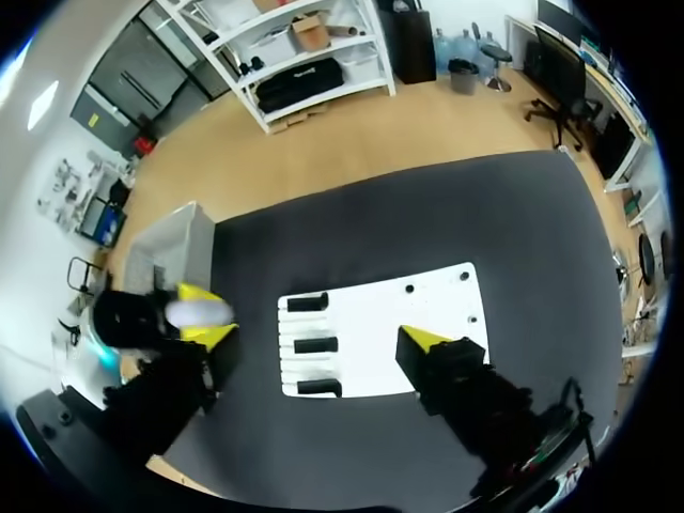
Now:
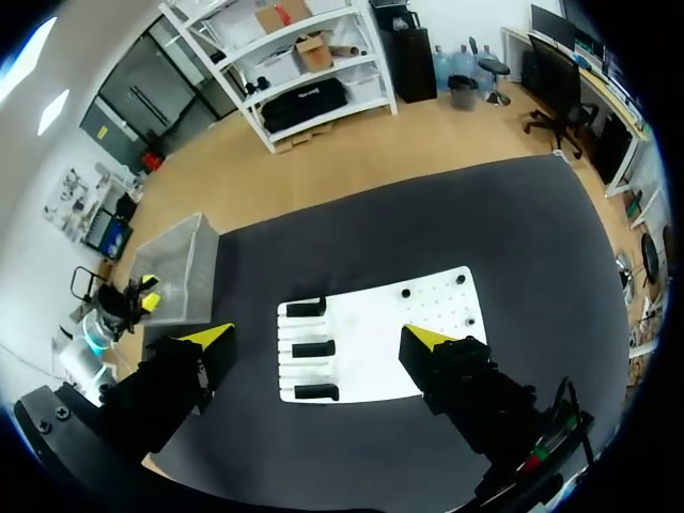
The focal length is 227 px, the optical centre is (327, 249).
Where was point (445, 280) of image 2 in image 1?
[448, 276]
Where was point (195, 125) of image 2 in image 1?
[187, 107]
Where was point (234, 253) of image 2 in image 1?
[231, 244]
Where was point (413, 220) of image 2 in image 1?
[416, 213]
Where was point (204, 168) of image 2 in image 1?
[197, 150]
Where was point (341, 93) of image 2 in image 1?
[338, 73]
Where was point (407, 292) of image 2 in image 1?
[411, 287]
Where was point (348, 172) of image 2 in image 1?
[345, 153]
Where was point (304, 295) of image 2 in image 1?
[304, 289]
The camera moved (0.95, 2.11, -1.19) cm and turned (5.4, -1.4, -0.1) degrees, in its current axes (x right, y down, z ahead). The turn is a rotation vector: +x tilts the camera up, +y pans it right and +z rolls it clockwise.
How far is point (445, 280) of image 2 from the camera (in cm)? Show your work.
In image 1: (448, 276)
Lens distortion: too large to triangulate
Depth by eye ≈ 28.1 cm
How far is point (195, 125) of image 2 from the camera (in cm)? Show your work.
In image 1: (187, 107)
Lens distortion: too large to triangulate
Depth by eye ≈ 290.9 cm
